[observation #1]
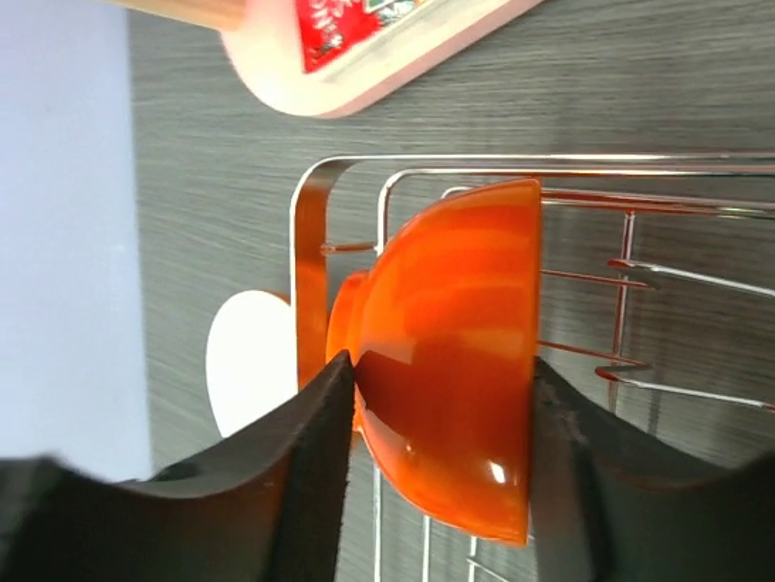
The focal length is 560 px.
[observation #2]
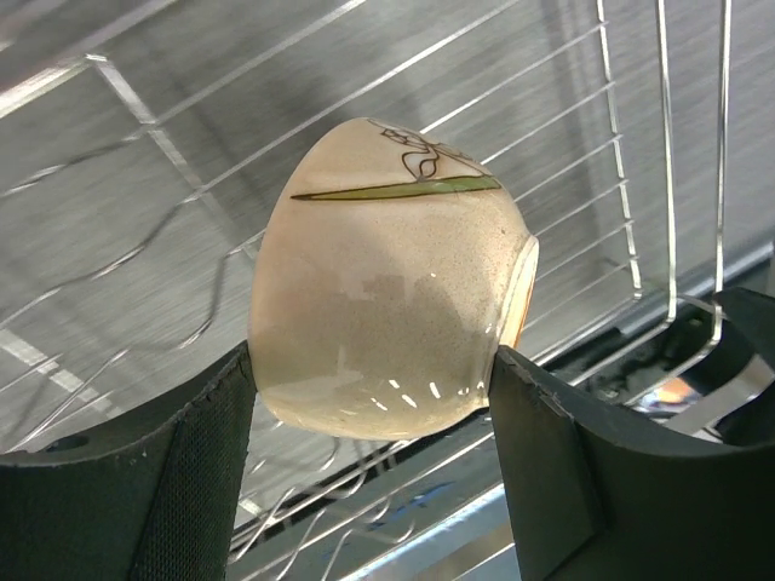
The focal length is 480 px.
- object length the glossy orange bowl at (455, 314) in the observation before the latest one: 8.2 cm
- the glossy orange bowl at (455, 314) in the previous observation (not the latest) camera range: 13.4 cm
